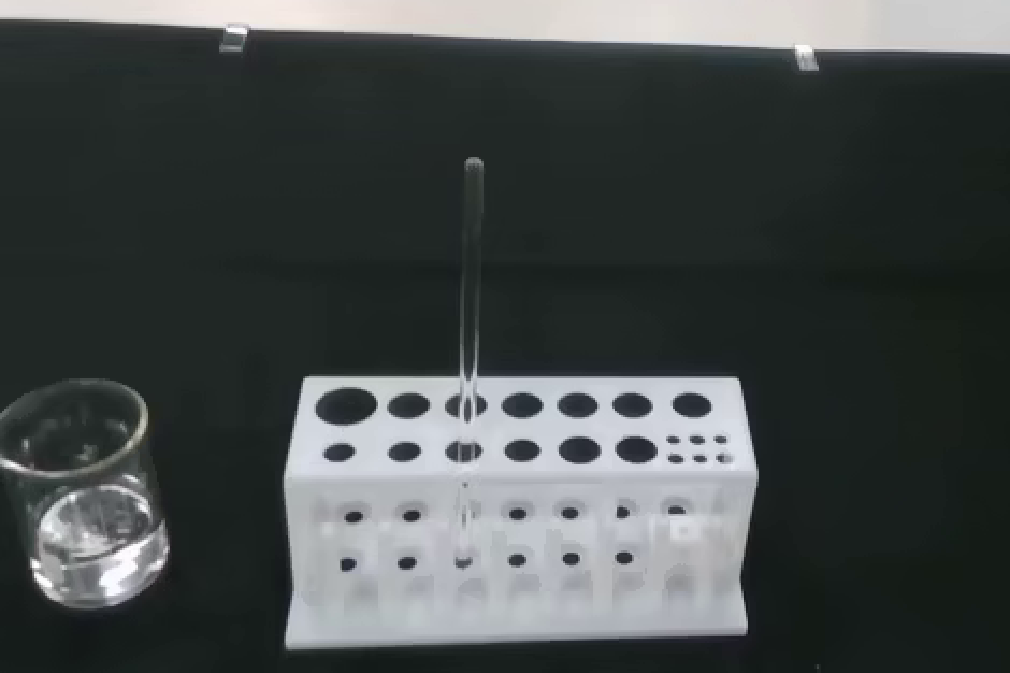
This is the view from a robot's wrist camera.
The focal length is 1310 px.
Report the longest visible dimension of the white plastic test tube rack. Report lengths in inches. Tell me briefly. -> About 8.9 inches.
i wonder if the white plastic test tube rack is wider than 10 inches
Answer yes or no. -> no
